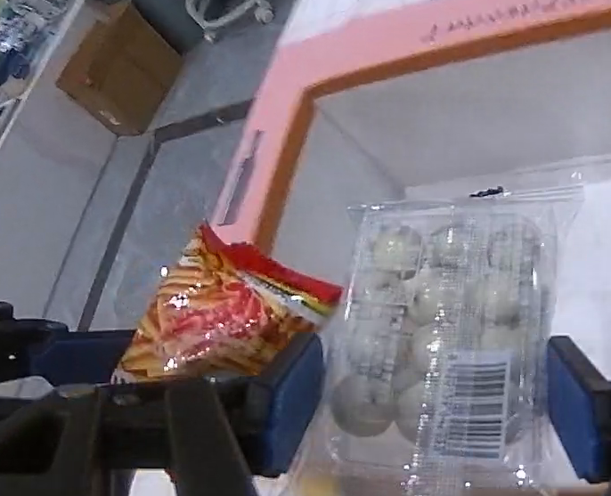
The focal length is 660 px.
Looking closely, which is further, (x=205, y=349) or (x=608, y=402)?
(x=205, y=349)

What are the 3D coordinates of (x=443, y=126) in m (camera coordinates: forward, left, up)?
(0.389, -0.082, 0.072)

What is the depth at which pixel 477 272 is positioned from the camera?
0.147 meters

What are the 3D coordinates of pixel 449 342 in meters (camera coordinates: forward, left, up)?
(0.142, -0.031, -0.021)

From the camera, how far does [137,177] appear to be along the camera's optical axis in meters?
1.628

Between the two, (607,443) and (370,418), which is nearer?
(607,443)

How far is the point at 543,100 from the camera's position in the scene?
1.119ft

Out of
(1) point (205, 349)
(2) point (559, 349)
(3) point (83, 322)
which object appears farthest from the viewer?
(3) point (83, 322)

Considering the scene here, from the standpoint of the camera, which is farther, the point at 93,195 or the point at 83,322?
the point at 93,195

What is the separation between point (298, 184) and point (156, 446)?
0.301 metres

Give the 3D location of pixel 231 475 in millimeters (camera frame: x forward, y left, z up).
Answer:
(74, 9, -26)

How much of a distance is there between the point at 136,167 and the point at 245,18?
1.578 ft

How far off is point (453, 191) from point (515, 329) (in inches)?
12.09

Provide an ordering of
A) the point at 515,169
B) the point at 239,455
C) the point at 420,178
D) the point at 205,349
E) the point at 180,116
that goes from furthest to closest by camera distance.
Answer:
the point at 180,116 → the point at 420,178 → the point at 515,169 → the point at 205,349 → the point at 239,455

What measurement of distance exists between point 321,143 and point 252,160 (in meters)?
0.207

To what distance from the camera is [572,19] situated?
0.945 feet

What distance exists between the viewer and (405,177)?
449 millimetres

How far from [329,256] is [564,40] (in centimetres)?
18.5

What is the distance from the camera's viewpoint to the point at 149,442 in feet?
0.301

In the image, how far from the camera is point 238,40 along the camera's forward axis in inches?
64.72

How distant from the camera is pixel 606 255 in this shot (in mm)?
344

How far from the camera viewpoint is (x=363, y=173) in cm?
43.3

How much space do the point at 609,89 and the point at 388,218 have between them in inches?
8.61
